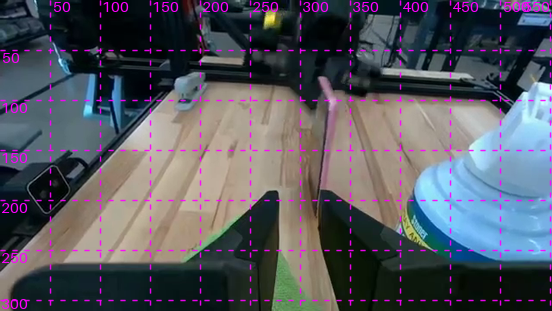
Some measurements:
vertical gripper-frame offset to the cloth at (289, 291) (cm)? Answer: down 11.0
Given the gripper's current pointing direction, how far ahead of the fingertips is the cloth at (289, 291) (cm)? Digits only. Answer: 6.3
